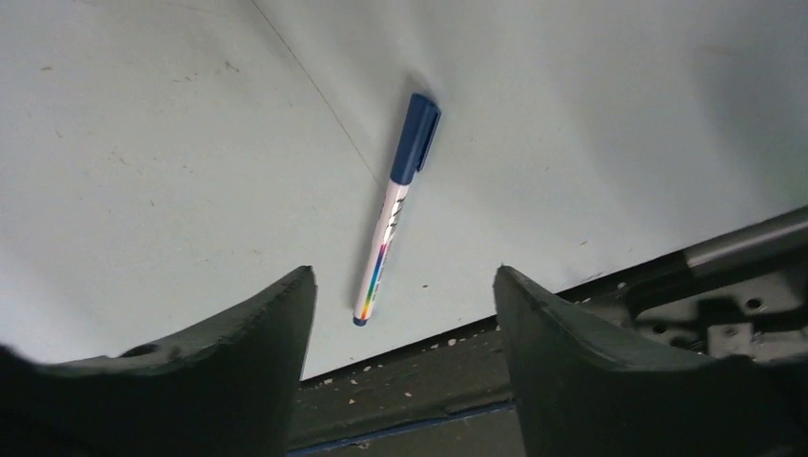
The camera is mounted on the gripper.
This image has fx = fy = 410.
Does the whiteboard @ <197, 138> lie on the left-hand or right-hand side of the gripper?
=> left
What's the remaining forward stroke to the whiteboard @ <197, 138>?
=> 9.2 centimetres
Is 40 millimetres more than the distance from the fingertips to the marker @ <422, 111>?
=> no
